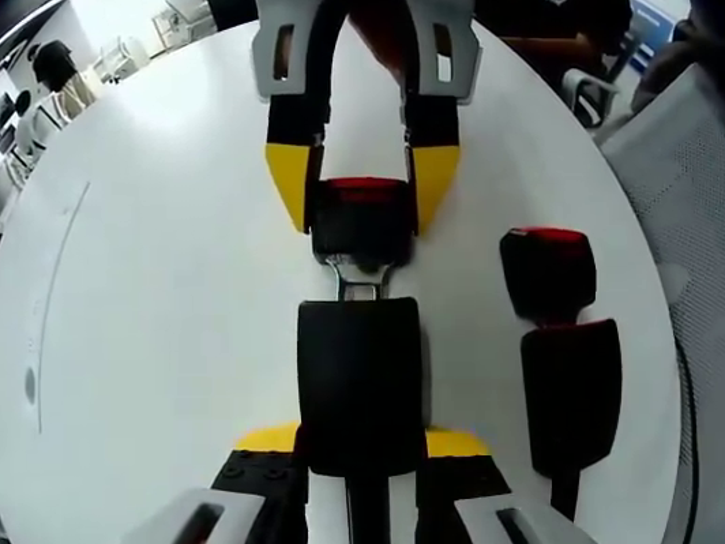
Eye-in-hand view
Estimate the camera's range to the point at 500,423. Answer in a sentence. -> The camera is 4.5 inches from the point at 500,423.
Along the viewing direction, how far away is the point at 273,108? Answer in a sentence. -> That's 4.2 inches.
Give me the depth of the point at 222,240. Tell me briefly. -> Close to 6.2 inches.
Depth order question: does the point at 229,476 come after the point at 314,394 going away from the camera? -> no
Need the farther of the point at 492,337 and the point at 295,502 from the camera. Answer in a sentence. -> That would be the point at 492,337.
How far apart, point to point, are the point at 229,476 and the point at 314,394? Tell me briefly. -> About 1.7 inches, straight-line.
